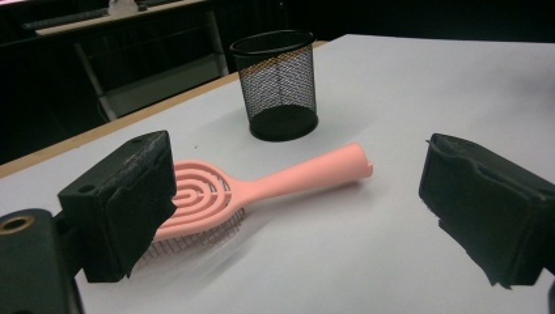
(1) how much further back is point [340, 246] compared to point [496, 187]
Solution: 12.4cm.
(2) is point [156, 63] nearer to camera compared to point [333, 69]
Solution: No.
(3) Is it the case that point [350, 189] is closer to the camera than point [101, 148]?
Solution: Yes.
(4) What's the camera depth reading for point [420, 72]?
Solution: 42.9cm.
